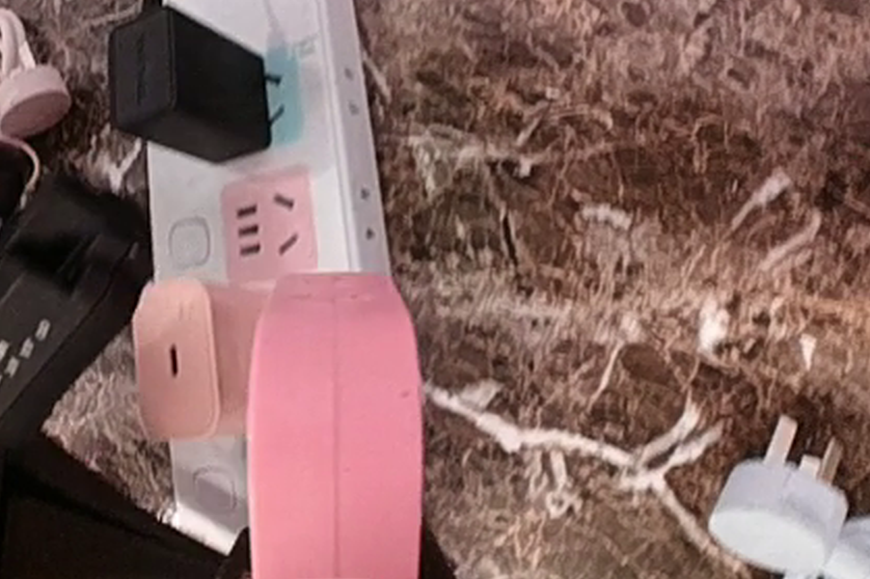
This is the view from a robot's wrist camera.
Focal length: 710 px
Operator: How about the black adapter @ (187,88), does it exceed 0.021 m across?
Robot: Yes.
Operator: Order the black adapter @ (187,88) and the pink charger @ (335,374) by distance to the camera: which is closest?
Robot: The pink charger.
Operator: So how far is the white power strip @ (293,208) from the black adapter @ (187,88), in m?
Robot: 0.052 m.
